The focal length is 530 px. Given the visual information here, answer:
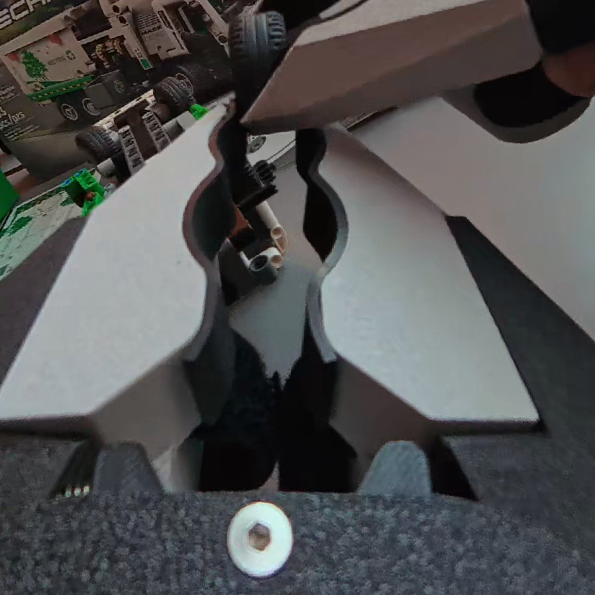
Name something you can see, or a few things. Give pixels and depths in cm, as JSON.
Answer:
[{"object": "wheel", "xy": [256, 38], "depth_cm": 11.2}]

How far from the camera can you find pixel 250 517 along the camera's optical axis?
0.06 metres

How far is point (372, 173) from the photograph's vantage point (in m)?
0.10

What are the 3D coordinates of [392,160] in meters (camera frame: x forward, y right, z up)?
(0.312, 0.057, 0.087)

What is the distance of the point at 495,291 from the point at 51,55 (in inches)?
20.62

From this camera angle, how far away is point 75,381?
0.07 meters

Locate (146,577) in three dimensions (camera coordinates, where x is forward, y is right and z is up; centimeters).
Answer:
(5.4, -1.4, -2.3)

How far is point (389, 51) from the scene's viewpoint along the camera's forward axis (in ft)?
0.30

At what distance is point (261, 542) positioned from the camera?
0.198 ft

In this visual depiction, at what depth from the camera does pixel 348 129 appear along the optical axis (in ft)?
1.17

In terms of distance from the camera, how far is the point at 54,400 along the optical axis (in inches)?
2.72

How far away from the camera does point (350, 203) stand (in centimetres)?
9.8

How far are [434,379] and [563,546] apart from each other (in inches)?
0.84
